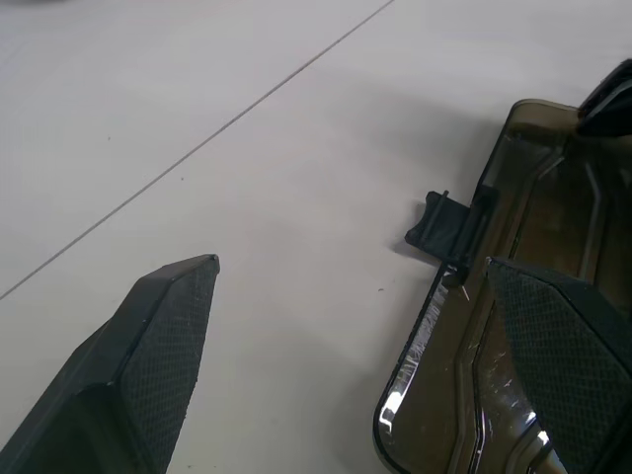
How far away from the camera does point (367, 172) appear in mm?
210

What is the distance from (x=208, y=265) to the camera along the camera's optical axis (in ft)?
0.309

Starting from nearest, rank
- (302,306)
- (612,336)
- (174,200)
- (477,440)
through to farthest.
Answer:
(612,336) → (477,440) → (302,306) → (174,200)

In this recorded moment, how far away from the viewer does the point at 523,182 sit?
188mm

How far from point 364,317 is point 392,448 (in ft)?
0.167

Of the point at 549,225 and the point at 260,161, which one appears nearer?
the point at 549,225

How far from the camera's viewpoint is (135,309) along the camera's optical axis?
0.219 feet

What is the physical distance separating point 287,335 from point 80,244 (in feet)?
0.407

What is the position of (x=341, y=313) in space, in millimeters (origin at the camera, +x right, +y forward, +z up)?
(10, 162, -31)

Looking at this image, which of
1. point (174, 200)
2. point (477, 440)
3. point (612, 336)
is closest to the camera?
point (612, 336)

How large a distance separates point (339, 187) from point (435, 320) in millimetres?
88

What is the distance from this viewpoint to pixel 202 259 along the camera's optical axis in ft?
0.307

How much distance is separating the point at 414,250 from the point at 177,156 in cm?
15.1

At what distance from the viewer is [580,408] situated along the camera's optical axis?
6.5 cm

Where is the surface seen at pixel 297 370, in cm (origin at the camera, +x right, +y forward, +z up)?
(-0.7, 14.6, -5.0)

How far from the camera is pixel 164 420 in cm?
6.7

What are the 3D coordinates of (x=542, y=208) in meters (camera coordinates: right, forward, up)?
(0.104, 0.179, 0.014)

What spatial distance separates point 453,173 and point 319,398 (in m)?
0.133

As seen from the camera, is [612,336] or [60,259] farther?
[60,259]

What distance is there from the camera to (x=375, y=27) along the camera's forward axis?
31.0cm

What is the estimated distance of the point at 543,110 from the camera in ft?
0.699

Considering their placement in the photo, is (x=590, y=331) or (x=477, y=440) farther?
(x=477, y=440)

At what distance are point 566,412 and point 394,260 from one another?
0.364 ft
